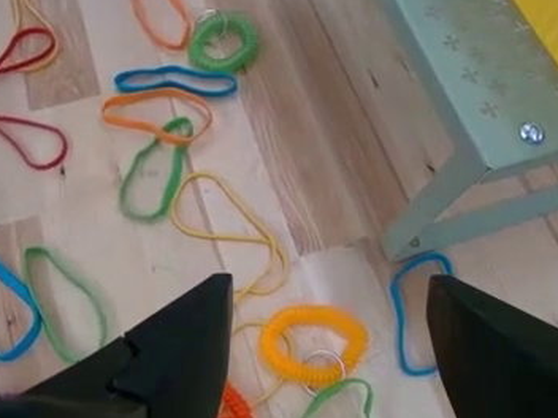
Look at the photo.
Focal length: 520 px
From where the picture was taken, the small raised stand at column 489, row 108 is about 18.9 cm away.
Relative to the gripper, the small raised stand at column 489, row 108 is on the right.
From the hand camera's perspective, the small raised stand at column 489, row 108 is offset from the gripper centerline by 2.3 cm up.
